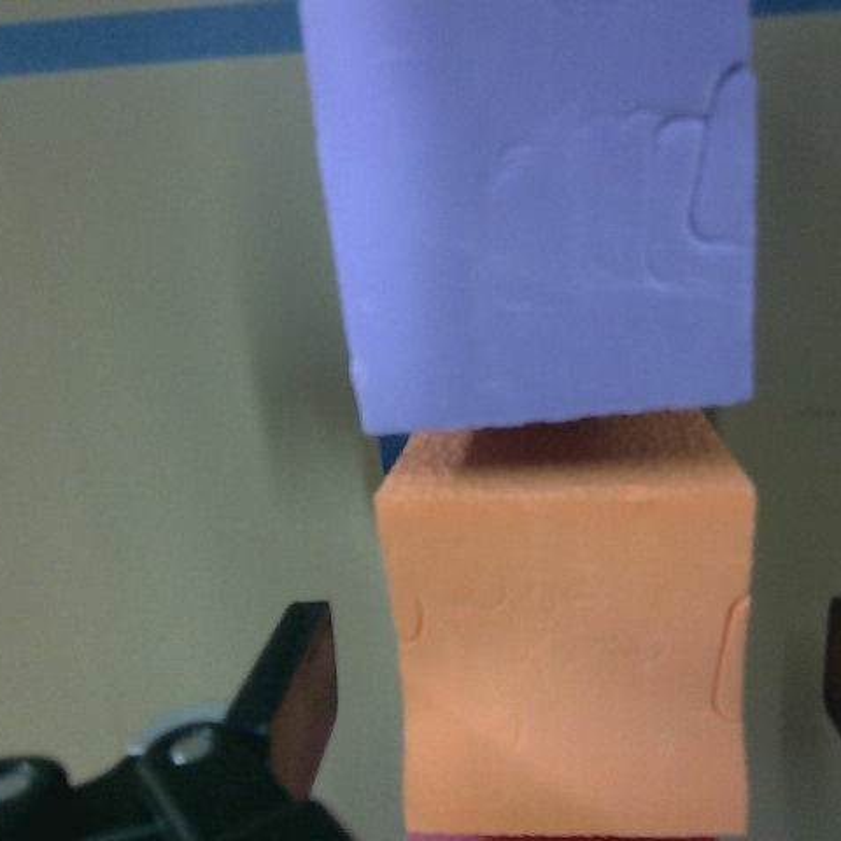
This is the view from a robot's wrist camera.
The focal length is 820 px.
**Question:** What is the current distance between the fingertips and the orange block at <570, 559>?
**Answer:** 3.1 cm

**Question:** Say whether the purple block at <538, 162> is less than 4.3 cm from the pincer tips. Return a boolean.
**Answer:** false

